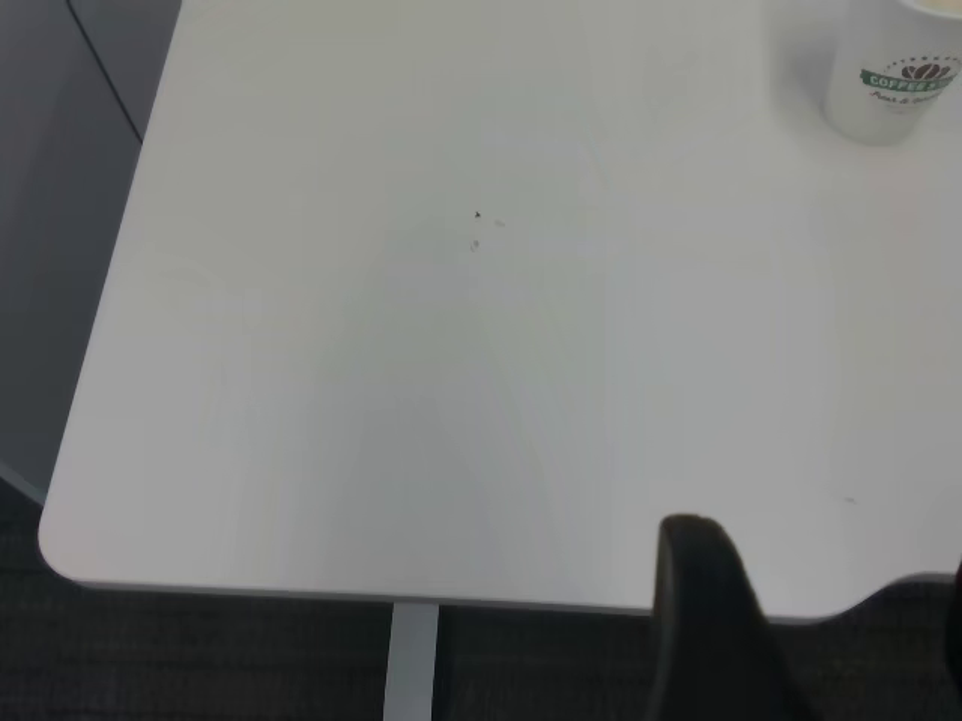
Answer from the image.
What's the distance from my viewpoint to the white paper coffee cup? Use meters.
Estimated at 0.509 metres.
